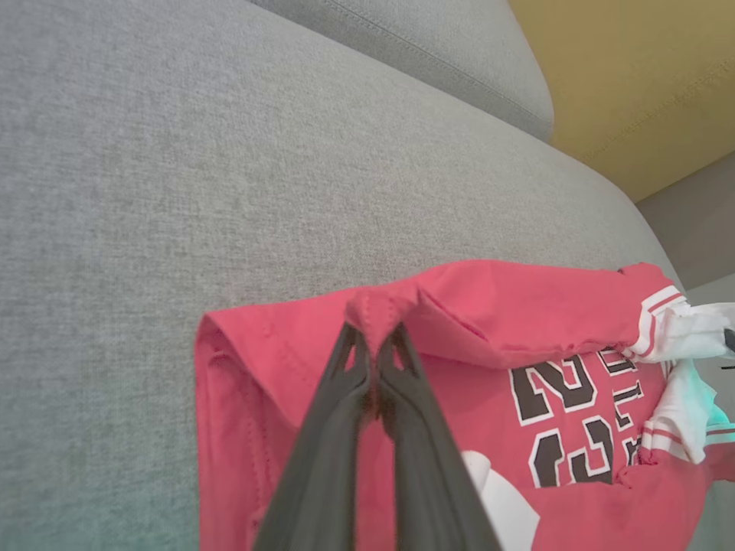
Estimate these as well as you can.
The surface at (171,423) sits 10.5 centimeters from the camera.
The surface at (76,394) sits 9.6 centimeters from the camera.
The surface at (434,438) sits 6.4 centimeters from the camera.
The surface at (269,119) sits 18.2 centimeters from the camera.
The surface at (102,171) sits 12.7 centimeters from the camera.
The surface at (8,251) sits 10.2 centimeters from the camera.
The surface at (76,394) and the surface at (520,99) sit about 64.4 centimeters from each other.
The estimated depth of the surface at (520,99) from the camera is 57.4 centimeters.
